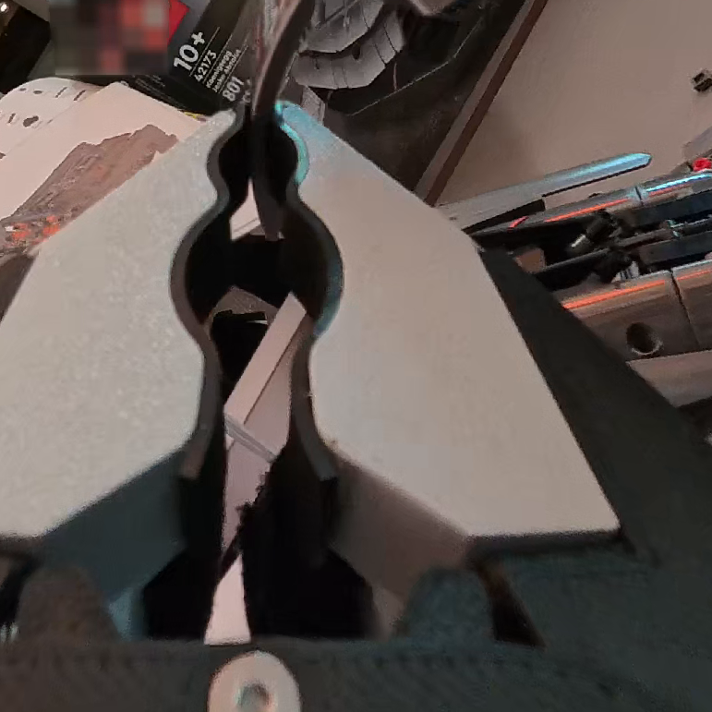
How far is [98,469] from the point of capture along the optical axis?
0.07 m

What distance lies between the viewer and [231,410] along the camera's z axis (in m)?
0.67

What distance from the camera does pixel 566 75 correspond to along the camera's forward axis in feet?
1.47

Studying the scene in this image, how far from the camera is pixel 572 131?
0.42 metres

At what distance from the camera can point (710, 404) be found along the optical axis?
22.3cm

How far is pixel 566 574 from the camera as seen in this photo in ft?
0.23

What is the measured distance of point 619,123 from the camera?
38.7 centimetres
